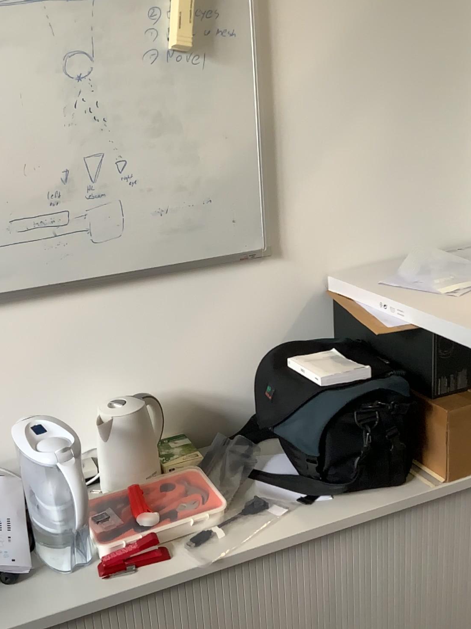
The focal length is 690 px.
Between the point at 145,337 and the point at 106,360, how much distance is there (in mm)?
104

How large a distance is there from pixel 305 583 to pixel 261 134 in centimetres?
100

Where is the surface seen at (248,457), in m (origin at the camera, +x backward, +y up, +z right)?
(-1.65, -0.34, 0.03)

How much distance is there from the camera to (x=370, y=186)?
1.78 m

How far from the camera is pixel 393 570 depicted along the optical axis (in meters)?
1.54

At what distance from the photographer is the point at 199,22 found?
1.46m

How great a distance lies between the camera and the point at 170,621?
4.36 ft

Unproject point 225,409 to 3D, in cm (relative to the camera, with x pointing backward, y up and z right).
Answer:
(-176, -24, -3)

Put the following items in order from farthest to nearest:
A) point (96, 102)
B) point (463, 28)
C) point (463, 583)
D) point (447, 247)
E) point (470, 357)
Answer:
point (447, 247), point (463, 28), point (463, 583), point (470, 357), point (96, 102)

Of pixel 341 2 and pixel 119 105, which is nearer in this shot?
pixel 119 105

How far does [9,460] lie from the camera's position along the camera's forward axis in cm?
154

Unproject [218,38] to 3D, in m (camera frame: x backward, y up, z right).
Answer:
(-1.50, 0.61, -0.04)

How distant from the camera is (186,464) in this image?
62.1 inches

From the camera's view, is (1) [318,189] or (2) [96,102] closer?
(2) [96,102]

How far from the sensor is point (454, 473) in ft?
5.01

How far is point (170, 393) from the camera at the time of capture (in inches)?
66.4

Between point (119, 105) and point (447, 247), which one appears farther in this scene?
point (447, 247)

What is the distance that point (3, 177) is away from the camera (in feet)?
4.50

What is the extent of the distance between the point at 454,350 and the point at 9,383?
99 centimetres

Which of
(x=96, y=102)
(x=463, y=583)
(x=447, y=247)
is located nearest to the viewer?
(x=96, y=102)

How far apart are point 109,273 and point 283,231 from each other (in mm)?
447

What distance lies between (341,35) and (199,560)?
4.01 feet

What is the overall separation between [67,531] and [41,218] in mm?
631
